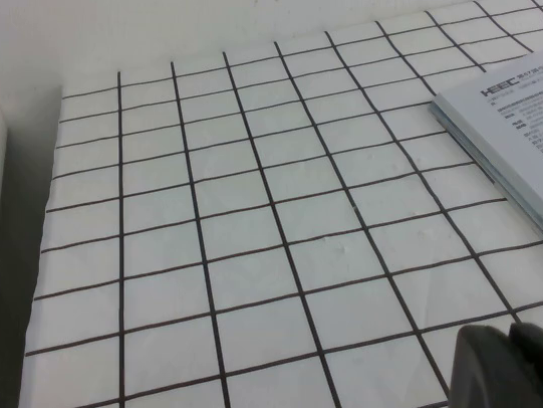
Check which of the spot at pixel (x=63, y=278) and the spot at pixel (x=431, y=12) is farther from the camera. The spot at pixel (x=431, y=12).
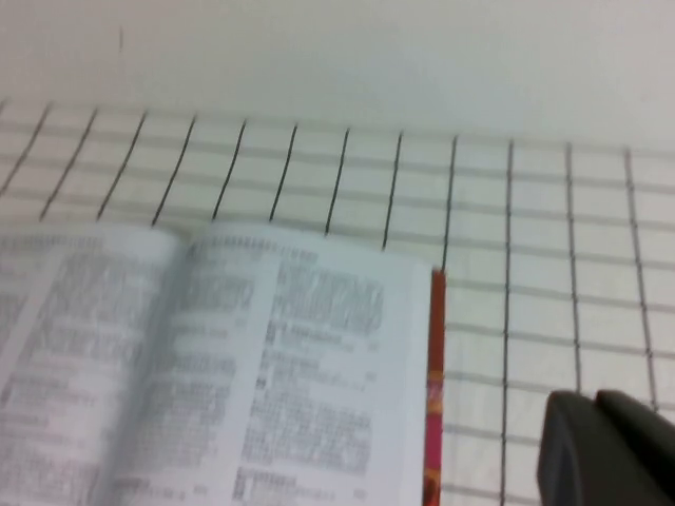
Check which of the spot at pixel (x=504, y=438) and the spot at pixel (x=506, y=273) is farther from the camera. The spot at pixel (x=506, y=273).
